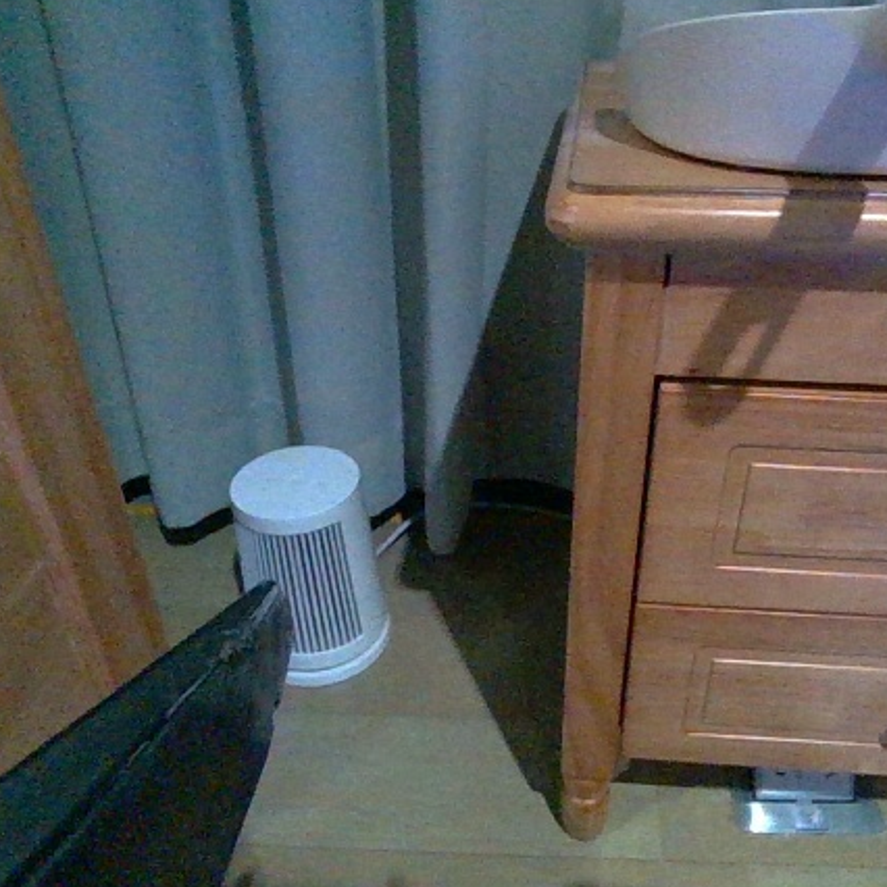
Along the direction of approach, how far does the beige dustpan lie ahead of the tips (millimeters)?
Answer: 301 millimeters.
For alignment with the beige dustpan, how should the TCP move across and up or down in its own frame (millimeters)?
Answer: Right: 125 millimeters; up: 26 millimeters.
